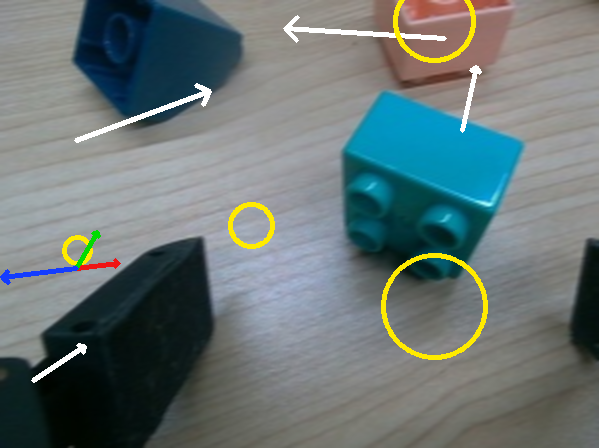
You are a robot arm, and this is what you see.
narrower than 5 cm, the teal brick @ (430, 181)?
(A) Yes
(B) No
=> (A) Yes
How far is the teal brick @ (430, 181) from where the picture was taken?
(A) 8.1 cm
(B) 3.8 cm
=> (A) 8.1 cm
